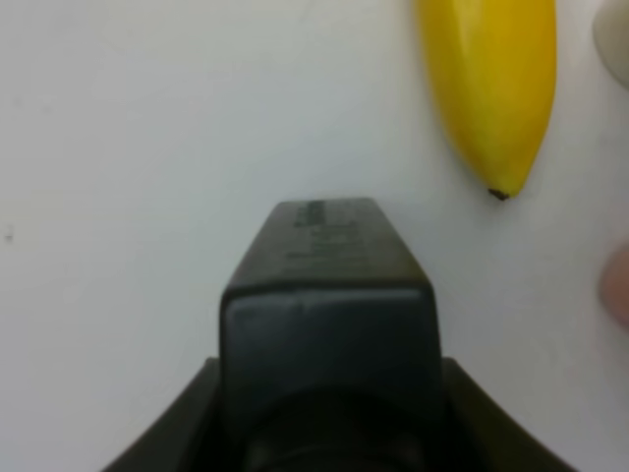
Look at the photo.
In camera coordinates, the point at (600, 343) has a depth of 194 millimeters.
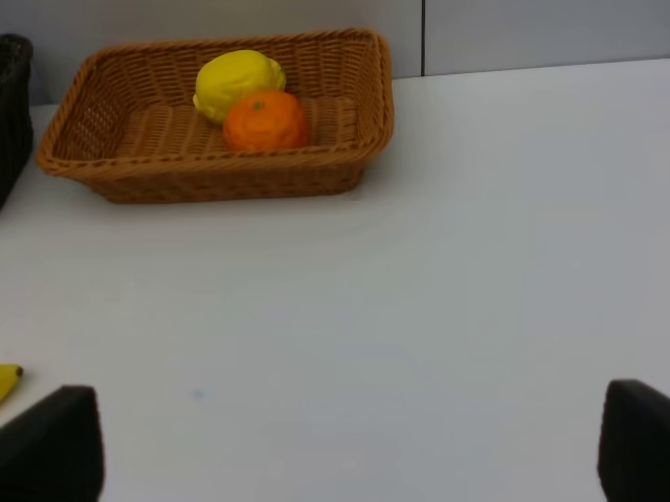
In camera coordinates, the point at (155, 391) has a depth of 444 millimeters.
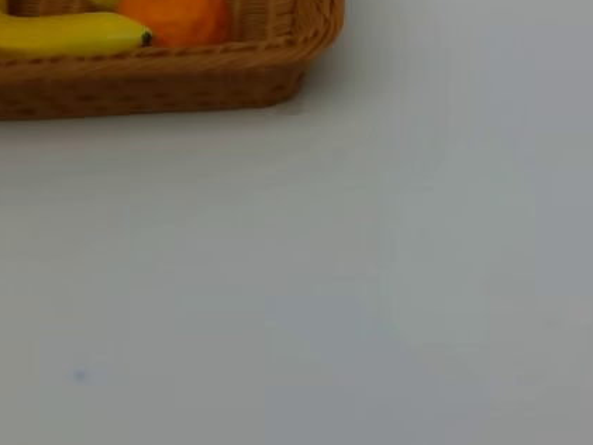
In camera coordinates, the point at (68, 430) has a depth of 419 millimeters.
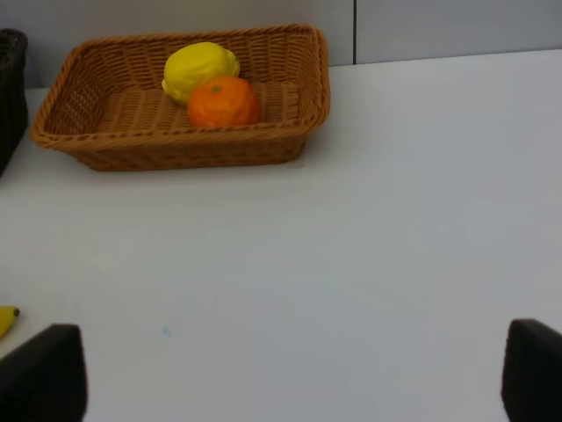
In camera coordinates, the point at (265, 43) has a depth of 626 millimeters.
